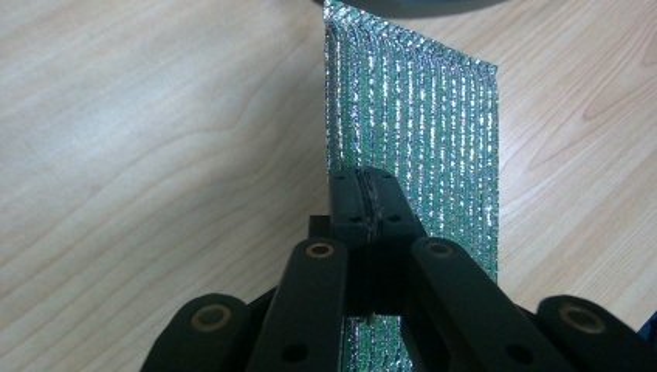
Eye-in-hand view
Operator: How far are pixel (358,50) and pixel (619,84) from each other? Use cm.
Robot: 19.1 cm
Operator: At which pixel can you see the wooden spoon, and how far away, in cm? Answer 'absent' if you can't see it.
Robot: absent
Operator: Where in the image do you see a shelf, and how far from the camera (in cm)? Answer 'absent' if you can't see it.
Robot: absent
